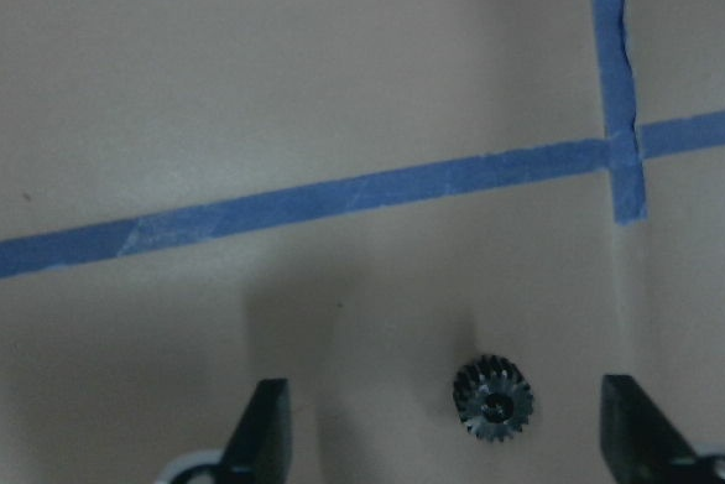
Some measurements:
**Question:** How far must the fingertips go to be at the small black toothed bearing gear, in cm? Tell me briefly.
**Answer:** Around 1.5 cm to the small black toothed bearing gear.

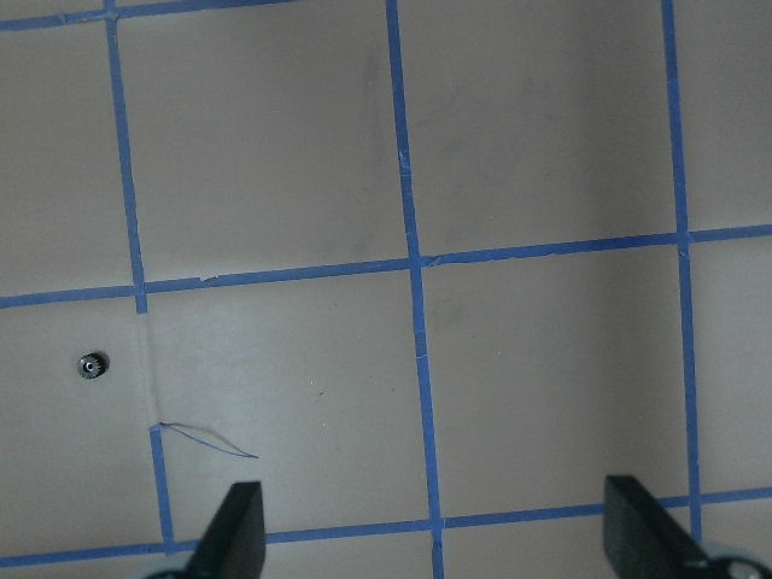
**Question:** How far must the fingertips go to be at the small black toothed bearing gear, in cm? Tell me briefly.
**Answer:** Around 44.2 cm to the small black toothed bearing gear.

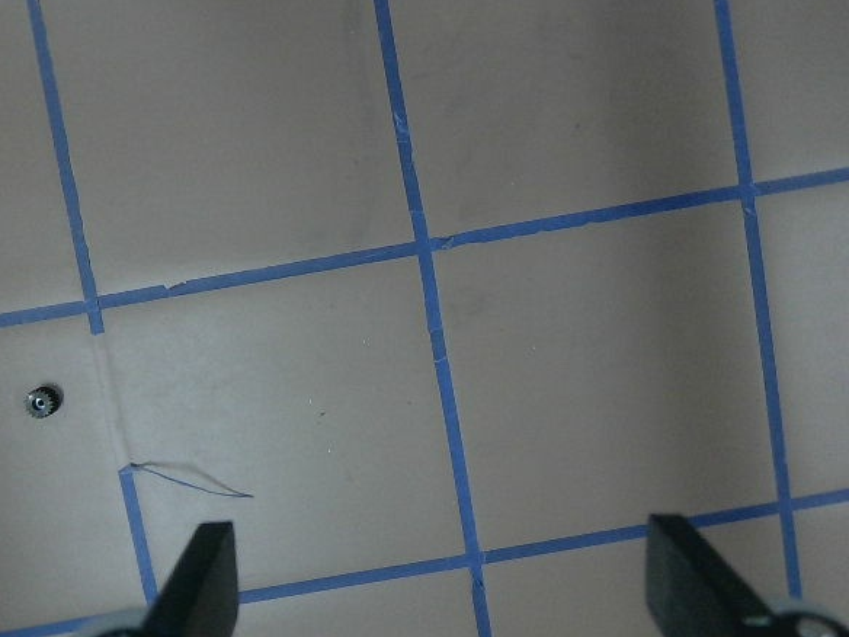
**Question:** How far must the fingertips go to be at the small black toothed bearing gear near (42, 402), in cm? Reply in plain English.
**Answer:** Around 43.2 cm to the small black toothed bearing gear near (42, 402).

